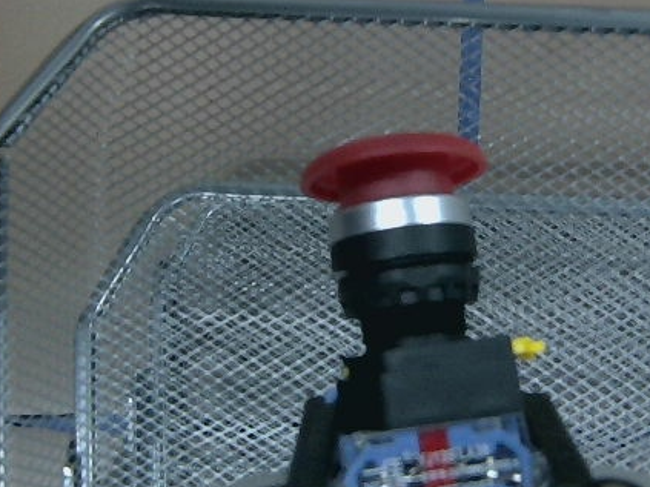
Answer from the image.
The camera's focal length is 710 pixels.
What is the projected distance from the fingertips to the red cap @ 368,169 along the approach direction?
8 millimeters
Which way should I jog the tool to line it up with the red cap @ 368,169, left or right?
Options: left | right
left
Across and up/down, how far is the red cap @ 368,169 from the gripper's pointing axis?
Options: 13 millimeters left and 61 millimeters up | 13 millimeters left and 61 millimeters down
13 millimeters left and 61 millimeters up
